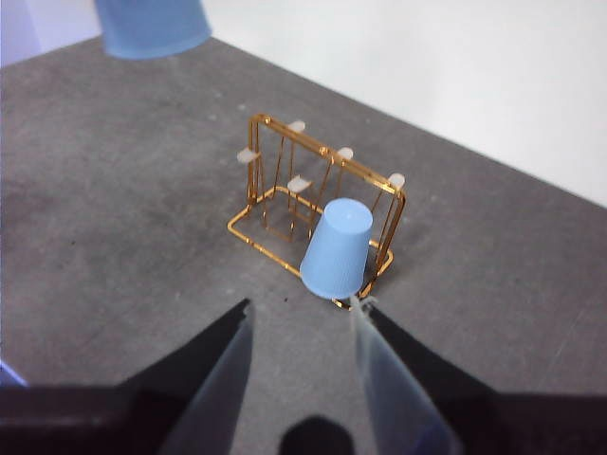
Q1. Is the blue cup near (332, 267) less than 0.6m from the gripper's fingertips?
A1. Yes

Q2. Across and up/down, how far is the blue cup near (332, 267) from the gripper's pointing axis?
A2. Right by 0.025m and down by 0.149m

